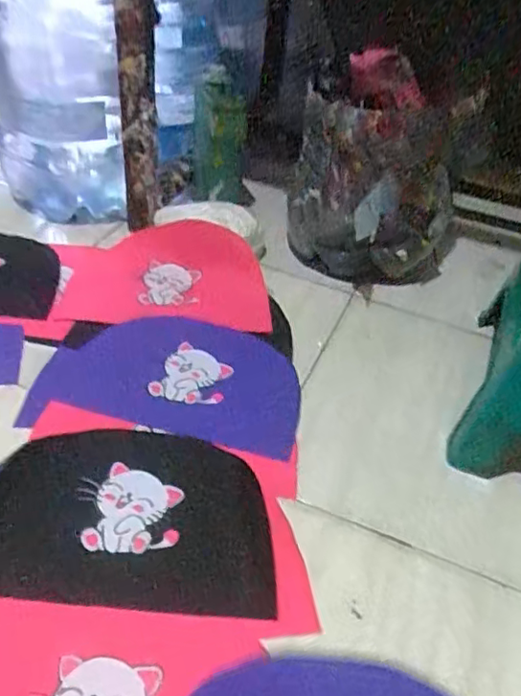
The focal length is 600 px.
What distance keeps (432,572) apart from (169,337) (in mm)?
426

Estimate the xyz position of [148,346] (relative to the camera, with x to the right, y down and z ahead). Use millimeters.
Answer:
(-144, -1, 768)

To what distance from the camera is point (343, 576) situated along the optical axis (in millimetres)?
546

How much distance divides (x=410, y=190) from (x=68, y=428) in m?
0.544

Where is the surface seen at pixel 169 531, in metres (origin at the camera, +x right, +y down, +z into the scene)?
(-0.087, 0.177, 0.564)

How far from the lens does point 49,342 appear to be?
2.488ft

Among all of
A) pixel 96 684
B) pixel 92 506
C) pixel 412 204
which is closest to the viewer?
pixel 96 684

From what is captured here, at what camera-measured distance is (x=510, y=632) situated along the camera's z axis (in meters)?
0.521

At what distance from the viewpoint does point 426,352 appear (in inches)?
32.38

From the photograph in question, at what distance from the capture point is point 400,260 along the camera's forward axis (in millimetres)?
913

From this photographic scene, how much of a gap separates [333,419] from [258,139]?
22.64 inches

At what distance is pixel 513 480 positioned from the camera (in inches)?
25.84

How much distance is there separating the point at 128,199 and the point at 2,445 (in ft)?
1.663

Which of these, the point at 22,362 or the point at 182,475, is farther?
the point at 22,362

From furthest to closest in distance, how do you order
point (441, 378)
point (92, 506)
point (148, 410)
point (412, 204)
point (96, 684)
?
point (412, 204)
point (441, 378)
point (148, 410)
point (92, 506)
point (96, 684)

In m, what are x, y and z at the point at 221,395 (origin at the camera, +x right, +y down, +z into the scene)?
(-0.047, 0.058, 0.719)

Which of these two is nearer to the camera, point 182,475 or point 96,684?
point 96,684

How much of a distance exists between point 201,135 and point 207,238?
263mm

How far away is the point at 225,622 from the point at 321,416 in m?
0.276

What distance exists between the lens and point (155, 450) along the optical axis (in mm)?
636

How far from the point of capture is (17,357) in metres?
0.725

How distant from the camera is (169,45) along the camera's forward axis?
3.677 ft
